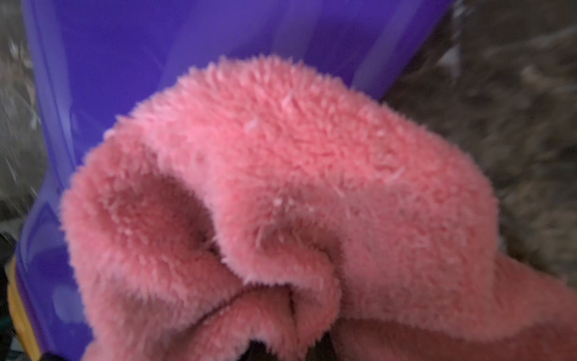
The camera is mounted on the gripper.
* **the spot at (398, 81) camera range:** 8 cm
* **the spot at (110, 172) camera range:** 5 cm
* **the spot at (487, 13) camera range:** 7 cm
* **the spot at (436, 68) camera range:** 7 cm
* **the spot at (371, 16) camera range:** 7 cm
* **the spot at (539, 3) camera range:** 6 cm
